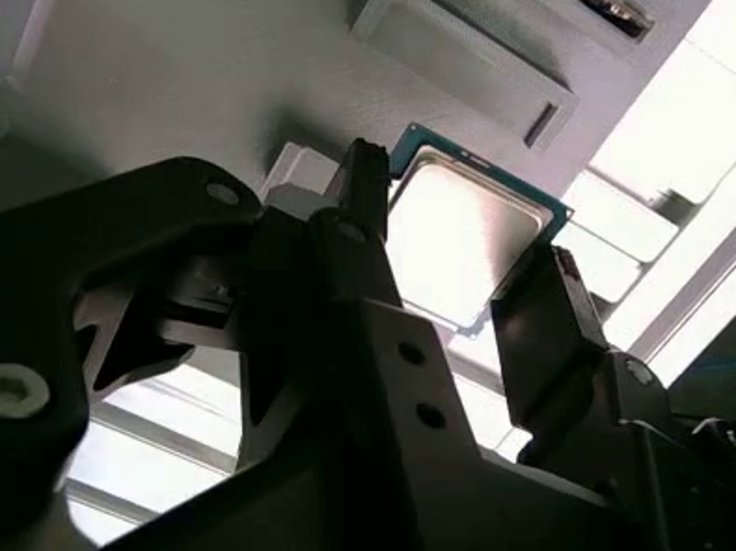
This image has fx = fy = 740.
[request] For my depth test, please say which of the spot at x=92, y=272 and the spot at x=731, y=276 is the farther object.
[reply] the spot at x=731, y=276
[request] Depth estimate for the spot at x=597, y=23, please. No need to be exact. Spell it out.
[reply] seven inches
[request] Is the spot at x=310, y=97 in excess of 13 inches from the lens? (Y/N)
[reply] N
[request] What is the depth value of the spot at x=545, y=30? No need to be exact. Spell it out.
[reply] seven inches
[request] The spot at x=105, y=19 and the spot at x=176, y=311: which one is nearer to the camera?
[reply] the spot at x=176, y=311
